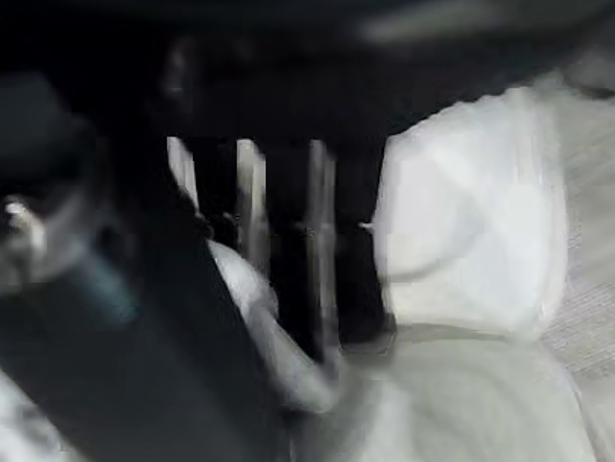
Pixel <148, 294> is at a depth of 5.7 centimetres.
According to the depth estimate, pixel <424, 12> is 7.4 centimetres from the camera.
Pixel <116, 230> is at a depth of 5.3 centimetres.
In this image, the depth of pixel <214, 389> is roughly 6.7 centimetres.
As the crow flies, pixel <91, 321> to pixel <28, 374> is 1.5 centimetres.
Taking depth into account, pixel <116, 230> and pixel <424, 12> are 5.4 centimetres apart.
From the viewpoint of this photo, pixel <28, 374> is 5.8 centimetres away.
